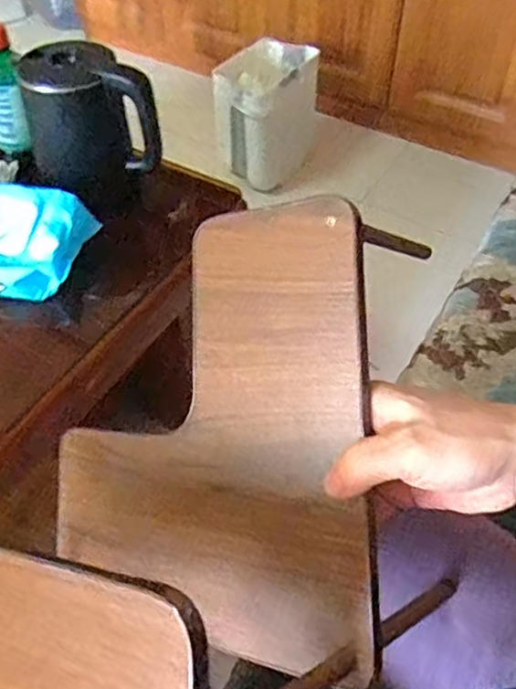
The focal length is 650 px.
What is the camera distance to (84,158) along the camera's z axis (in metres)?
0.781

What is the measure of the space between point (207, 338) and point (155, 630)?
205mm

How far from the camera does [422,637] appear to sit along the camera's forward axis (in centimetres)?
47.5

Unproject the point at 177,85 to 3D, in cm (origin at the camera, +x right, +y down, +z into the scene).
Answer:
(-24.2, -77.8, 188.0)

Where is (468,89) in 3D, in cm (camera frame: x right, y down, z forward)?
(51.1, -61.8, 151.4)

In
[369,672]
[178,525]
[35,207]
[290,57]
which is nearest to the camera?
[369,672]

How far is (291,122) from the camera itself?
140.6 cm

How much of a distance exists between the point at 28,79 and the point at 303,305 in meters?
0.496

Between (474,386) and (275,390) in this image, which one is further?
(474,386)

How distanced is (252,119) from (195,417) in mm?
1079

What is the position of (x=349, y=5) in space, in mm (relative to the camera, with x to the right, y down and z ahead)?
(233, -861, 1565)

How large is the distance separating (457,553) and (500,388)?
28.9 cm

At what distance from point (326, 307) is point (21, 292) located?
0.425m

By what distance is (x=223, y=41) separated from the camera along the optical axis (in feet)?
5.973

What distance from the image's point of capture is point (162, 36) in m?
1.952

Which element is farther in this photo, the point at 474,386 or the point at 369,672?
the point at 474,386

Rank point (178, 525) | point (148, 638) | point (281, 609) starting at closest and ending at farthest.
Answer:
point (148, 638) < point (281, 609) < point (178, 525)

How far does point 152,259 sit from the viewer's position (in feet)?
2.798

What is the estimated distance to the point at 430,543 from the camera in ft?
1.594

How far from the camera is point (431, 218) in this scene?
165.2cm

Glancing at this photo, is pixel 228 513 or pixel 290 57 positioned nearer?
pixel 228 513

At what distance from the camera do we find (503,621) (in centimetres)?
46.7

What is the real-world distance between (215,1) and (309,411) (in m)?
1.710
